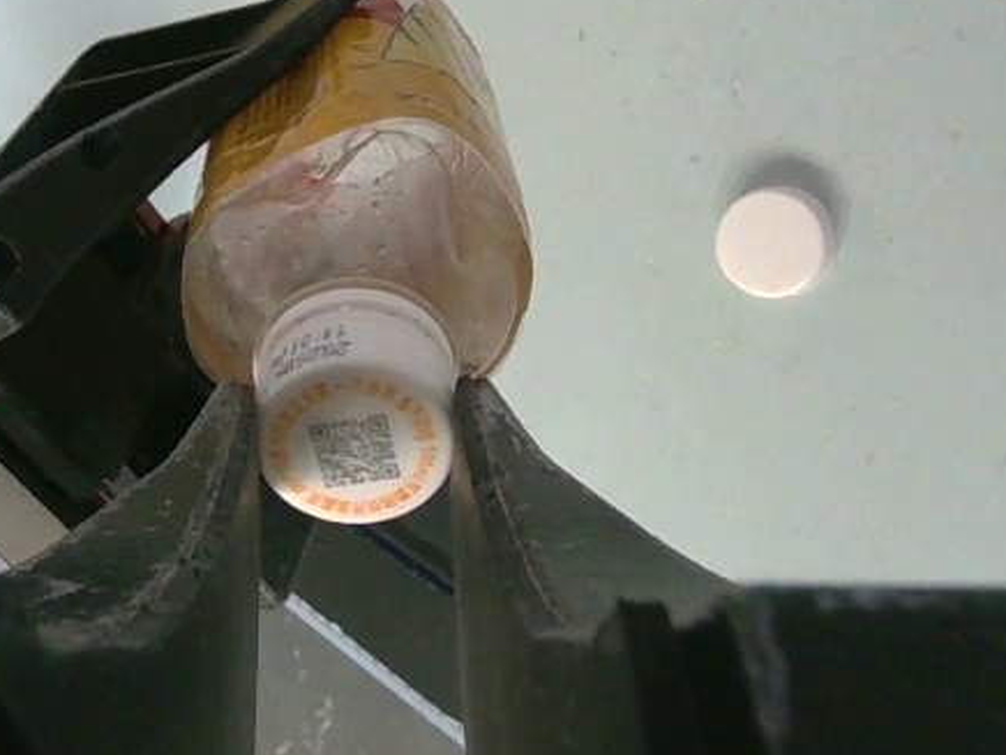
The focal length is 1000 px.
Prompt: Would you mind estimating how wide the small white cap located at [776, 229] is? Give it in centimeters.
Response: That'd be about 3.9 centimeters.

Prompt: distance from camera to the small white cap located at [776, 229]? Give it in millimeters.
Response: The camera is 348 millimeters from the small white cap located at [776, 229].

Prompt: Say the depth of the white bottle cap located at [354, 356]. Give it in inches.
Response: It's 5.3 inches away.

